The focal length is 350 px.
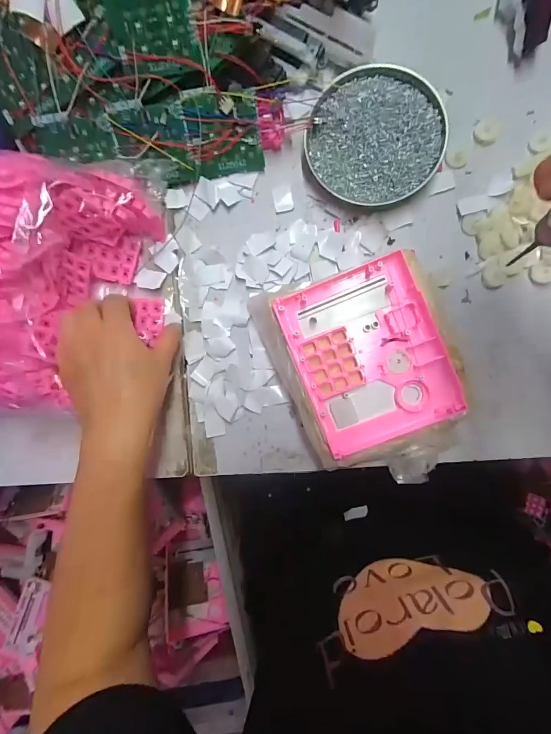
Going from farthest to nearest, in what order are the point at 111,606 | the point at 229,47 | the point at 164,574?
the point at 164,574
the point at 229,47
the point at 111,606

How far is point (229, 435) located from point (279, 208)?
25.5 cm

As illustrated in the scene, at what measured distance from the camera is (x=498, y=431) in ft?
1.170

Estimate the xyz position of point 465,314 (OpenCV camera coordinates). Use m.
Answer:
(0.198, -0.055, 0.363)

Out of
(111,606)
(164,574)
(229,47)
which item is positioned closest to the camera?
(111,606)

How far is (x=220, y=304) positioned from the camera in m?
0.384

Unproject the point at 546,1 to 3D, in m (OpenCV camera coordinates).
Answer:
(0.258, -0.348, 0.331)

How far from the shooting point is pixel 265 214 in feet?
1.245

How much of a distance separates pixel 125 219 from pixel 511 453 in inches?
17.60

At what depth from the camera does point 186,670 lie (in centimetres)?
71.6

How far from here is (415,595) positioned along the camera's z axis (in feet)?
0.797

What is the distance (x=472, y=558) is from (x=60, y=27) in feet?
2.691

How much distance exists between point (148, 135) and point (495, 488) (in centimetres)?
67.3

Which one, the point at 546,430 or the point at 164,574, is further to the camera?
the point at 164,574

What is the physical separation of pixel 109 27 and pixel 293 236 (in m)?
0.241

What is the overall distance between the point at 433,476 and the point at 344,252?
0.446 metres

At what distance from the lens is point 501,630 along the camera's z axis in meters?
0.217

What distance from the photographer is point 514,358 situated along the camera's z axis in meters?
0.363

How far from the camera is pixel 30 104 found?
0.336 meters

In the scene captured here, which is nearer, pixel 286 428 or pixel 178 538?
pixel 286 428

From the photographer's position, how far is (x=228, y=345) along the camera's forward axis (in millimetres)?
382

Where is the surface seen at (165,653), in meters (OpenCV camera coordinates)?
(-0.221, 0.578, 0.702)

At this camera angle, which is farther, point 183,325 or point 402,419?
point 183,325
